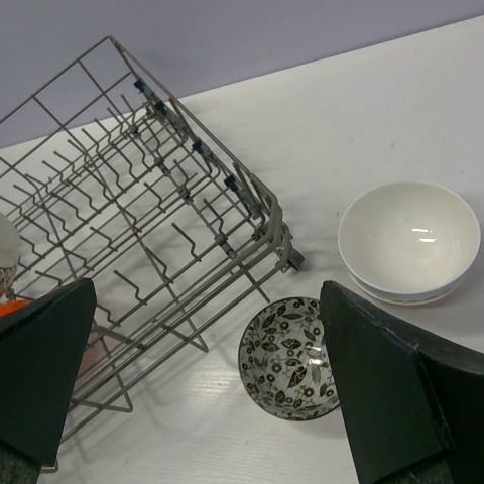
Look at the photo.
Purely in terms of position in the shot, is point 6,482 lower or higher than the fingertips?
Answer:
Lower.
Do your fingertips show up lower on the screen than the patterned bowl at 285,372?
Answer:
No.
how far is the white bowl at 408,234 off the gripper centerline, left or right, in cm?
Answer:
19.3 cm to the right.
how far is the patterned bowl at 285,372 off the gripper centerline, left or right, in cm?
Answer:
7.5 cm to the right.
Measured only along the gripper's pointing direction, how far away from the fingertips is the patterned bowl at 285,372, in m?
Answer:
0.080 m.
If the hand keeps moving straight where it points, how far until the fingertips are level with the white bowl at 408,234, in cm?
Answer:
17.7 cm.
